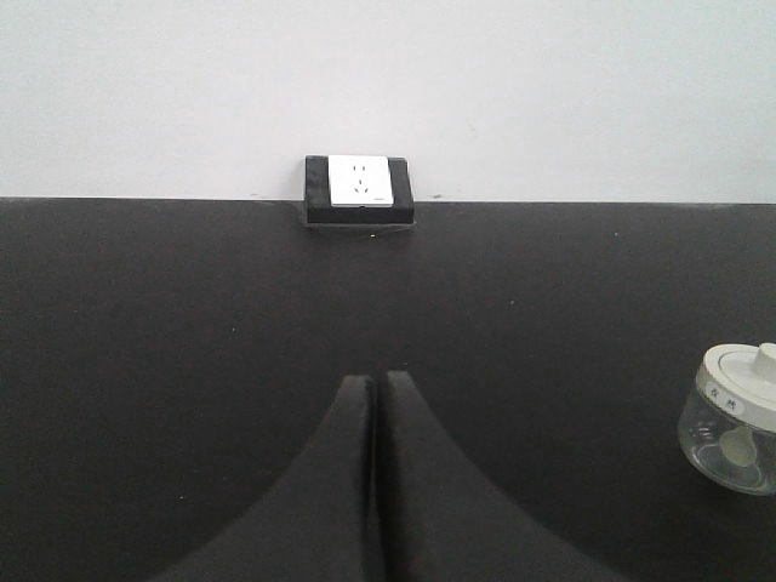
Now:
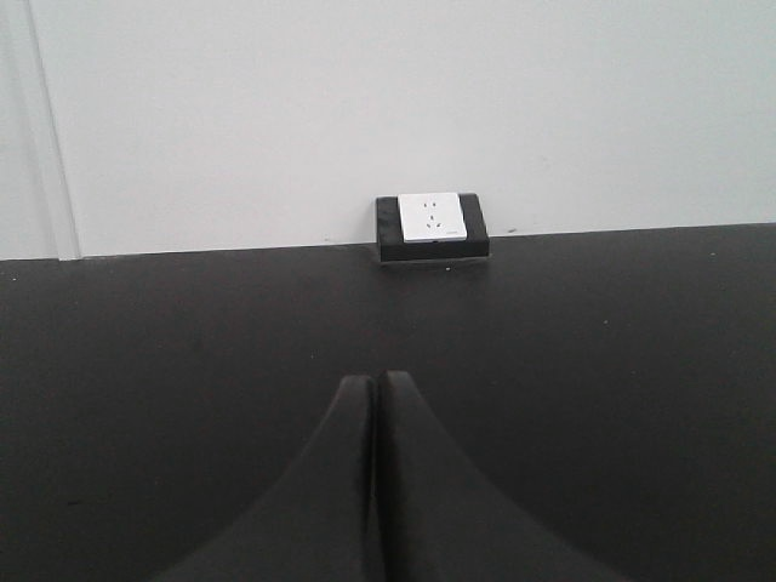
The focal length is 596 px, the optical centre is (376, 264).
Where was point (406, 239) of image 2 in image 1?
[334, 202]
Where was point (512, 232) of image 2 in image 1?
[437, 198]
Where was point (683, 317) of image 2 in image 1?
[583, 299]
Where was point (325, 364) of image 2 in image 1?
[248, 336]
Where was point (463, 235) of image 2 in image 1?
[390, 202]
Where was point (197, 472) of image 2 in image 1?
[117, 452]
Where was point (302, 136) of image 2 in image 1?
[231, 85]
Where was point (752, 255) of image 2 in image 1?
[650, 237]
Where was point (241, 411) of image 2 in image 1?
[162, 386]
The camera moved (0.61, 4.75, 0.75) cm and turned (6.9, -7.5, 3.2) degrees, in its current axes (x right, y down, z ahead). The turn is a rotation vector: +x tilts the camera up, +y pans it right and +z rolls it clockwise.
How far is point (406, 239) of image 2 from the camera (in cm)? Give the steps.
Same point in image 1: (334, 202)
Lens distortion: small
With the camera's turn undone = (334, 202) rotated by (-6.9, 7.5, -3.2) degrees = (411, 274)
Parallax in y = 274 - 239 = 35 px
Pixels from centre = 274 - 264 = 10 px
Depth = (focal length * move down - pixels from centre * move ahead) / parallax = (596 * 4.75 - 10 * 0.75) / 35 = (2831 - 7.5) / 35 = 2823.5 / 35 = 80.7 cm
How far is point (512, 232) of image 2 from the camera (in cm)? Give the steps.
Same point in image 1: (437, 198)
Lens distortion: small
With the camera's turn undone = (437, 198) rotated by (-6.9, 7.5, -3.2) degrees = (515, 264)
Parallax in y = 264 - 232 = 32 px
Pixels from centre = 264 - 264 = 0 px
Depth = (focal length * move down - pixels from centre * move ahead) / parallax = (596 * 4.75 - 0 * 0.75) / 32 = (2831 - 0) / 32 = 2831 / 32 = 88.5 cm
